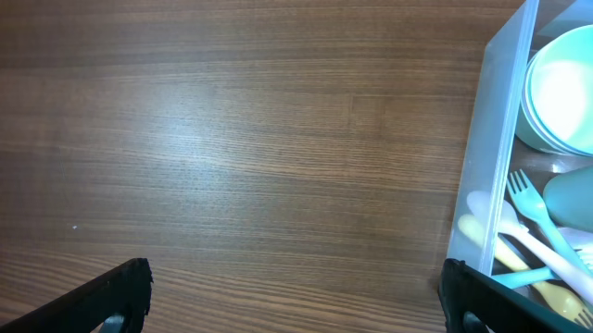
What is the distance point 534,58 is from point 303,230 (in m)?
0.282

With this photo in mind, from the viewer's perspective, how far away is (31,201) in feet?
1.219

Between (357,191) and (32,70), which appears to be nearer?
(357,191)

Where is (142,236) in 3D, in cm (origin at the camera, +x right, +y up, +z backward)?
(-18.4, -8.2, -35.5)

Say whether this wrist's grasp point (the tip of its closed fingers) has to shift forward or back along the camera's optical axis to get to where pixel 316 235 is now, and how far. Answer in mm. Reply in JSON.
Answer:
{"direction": "forward", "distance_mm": 243}

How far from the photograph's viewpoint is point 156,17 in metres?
0.386

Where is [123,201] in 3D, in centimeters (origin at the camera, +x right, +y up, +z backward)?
(-21.0, -4.1, -36.2)

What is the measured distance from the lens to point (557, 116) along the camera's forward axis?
1.015ft

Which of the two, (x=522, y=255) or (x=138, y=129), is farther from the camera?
(x=138, y=129)

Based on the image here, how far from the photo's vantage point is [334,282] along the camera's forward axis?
1.087ft

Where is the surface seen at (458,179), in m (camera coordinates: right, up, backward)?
(0.179, -0.014, -0.333)

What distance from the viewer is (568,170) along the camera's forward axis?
322 mm

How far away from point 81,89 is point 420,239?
1.488ft

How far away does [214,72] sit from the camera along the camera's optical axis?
1.216 feet

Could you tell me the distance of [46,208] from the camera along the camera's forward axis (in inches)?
14.53

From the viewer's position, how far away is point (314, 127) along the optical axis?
352 mm

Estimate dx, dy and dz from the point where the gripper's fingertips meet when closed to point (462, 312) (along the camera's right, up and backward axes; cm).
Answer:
(4.7, -0.7, 1.2)

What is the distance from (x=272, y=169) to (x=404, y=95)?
0.175m

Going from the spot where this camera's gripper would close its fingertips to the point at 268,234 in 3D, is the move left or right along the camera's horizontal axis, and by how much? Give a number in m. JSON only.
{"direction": "left", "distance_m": 0.032}

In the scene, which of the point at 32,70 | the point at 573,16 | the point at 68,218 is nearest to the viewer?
the point at 573,16

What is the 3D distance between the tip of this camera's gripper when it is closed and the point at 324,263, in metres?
0.252

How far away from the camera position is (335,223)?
338 millimetres

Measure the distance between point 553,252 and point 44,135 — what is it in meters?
0.601

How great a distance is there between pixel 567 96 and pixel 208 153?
1.294ft

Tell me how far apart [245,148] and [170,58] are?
6.04 inches

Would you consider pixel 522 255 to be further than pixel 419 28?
No

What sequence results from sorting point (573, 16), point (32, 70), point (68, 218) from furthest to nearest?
point (32, 70), point (68, 218), point (573, 16)
